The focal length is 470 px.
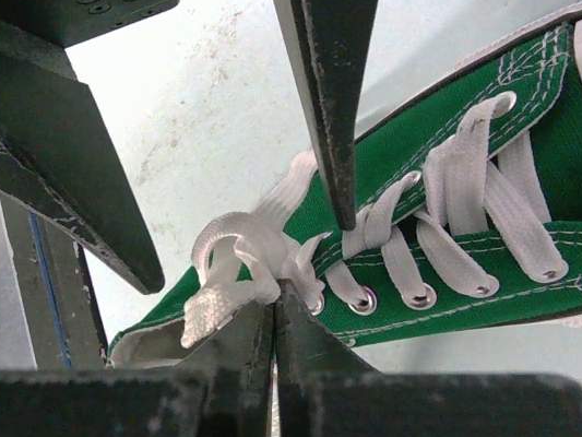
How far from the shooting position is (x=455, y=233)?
0.14 metres

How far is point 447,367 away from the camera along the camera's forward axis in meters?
0.19

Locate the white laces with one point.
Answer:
(229, 269)

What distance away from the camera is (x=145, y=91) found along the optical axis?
311mm

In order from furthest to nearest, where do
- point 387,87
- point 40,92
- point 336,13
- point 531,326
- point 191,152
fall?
1. point 191,152
2. point 387,87
3. point 531,326
4. point 40,92
5. point 336,13

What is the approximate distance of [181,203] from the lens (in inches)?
11.53

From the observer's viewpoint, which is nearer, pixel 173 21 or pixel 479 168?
pixel 479 168

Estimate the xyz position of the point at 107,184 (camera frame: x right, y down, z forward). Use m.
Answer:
(-0.051, -0.009, 0.129)

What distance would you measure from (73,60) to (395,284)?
338 millimetres

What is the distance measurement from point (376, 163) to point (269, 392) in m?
0.11

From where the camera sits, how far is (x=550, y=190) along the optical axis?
0.417ft

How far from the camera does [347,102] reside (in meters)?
0.11

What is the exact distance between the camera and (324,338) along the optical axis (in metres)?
0.10

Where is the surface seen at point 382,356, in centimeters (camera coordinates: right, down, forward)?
(4.1, 6.2, 21.1)

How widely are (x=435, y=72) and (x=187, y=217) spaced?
0.17 metres

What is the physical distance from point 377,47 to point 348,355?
157 mm

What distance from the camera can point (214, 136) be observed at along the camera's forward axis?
0.27m

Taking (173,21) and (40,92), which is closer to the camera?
(40,92)
